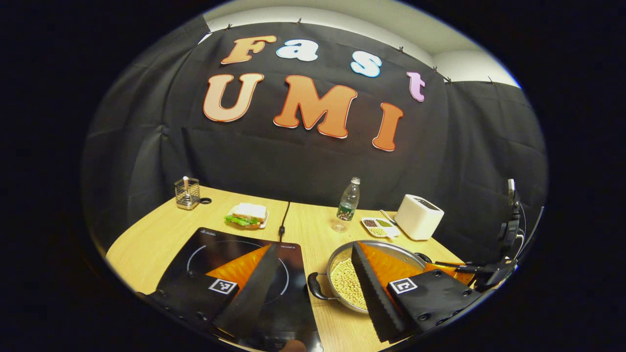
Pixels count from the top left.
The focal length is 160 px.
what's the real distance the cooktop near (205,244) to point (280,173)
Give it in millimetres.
About 508 mm.
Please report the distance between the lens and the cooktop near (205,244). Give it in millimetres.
About 264 mm.
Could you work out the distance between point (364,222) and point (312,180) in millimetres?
About 329 mm.
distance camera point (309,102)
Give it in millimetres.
About 647 mm.
